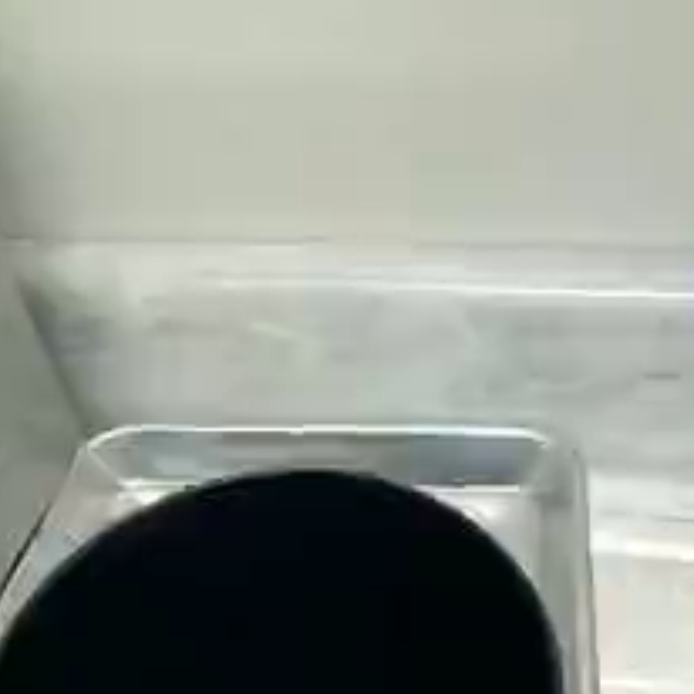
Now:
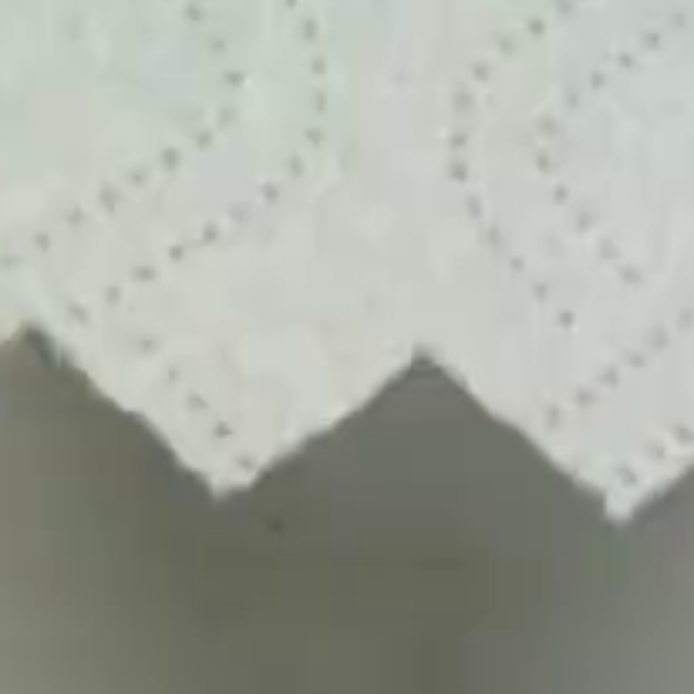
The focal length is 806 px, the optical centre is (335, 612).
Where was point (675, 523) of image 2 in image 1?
out of view
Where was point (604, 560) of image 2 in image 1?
out of view
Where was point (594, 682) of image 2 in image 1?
out of view
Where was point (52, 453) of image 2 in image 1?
out of view
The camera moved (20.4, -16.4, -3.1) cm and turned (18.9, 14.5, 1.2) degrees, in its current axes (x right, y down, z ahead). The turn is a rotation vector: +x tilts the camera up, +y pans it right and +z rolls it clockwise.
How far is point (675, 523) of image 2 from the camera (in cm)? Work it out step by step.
In image 1: out of view, so can't triangulate
Depth by eye ≈ 29.3 cm
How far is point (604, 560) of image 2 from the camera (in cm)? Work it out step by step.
In image 1: out of view, so can't triangulate
Depth by eye ≈ 30.1 cm
